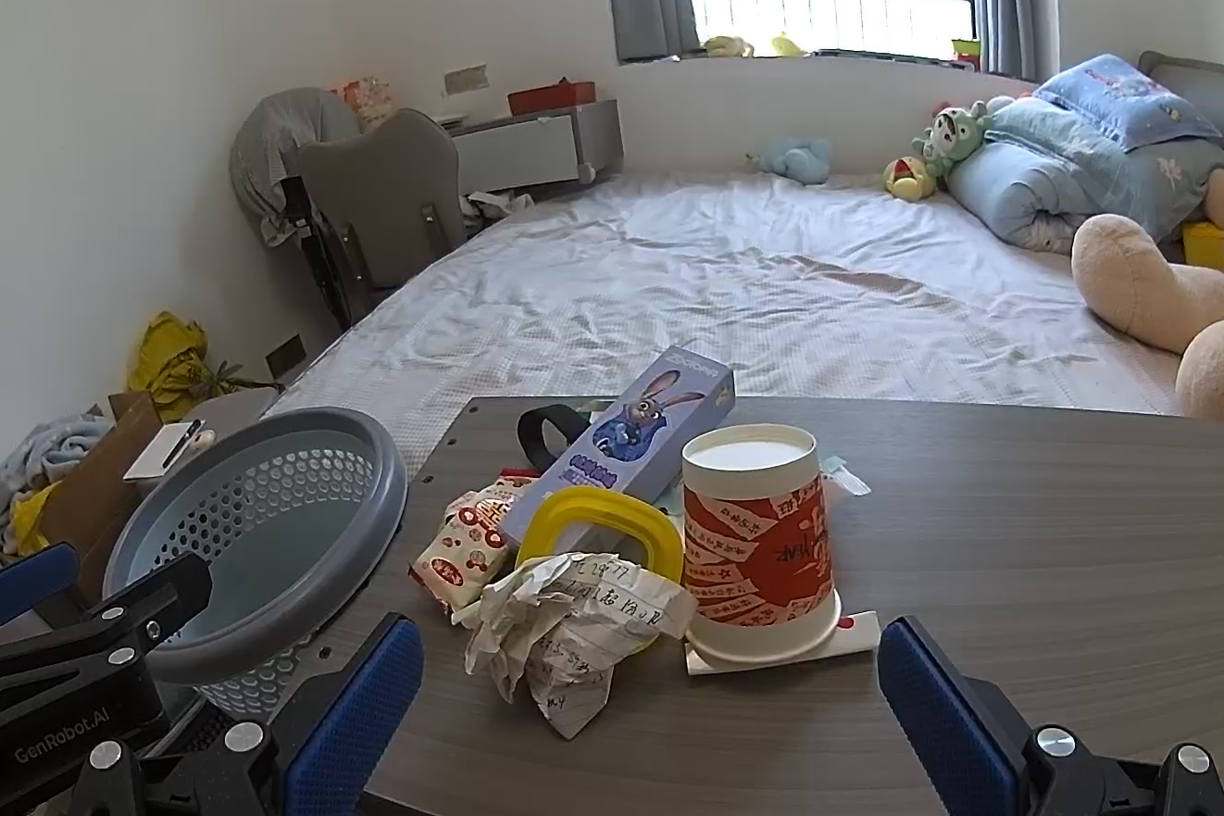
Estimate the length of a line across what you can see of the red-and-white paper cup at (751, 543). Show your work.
Real size: about 5.6 cm
Edge pixels: (685, 549), (827, 538)
Apparent size = sqrt((827 - 685)^2 + (549 - 538)^2) = 142 px
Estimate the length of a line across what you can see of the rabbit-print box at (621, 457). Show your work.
Real size: about 5.3 cm
Edge pixels: (591, 426), (660, 496)
Apparent size = sqrt((660 - 591)^2 + (496 - 426)^2) = 98 px
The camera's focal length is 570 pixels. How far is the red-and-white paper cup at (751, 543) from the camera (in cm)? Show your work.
Distance from the camera = focal length * real size / apparent size = 570 * 5.6 / 142 = 22.5 cm
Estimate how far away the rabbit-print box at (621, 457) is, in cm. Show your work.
Distance from the camera = focal length * real size / apparent size = 570 * 5.3 / 98 = 30.8 cm
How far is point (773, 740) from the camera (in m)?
0.208
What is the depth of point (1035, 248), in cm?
95.8
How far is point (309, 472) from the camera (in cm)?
44.4
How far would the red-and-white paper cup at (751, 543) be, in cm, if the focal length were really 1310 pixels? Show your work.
Distance from the camera = focal length * real size / apparent size = 1310 * 5.6 / 142 = 51.7 cm
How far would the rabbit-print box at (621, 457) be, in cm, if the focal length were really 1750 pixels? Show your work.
Distance from the camera = focal length * real size / apparent size = 1750 * 5.3 / 98 = 94.6 cm
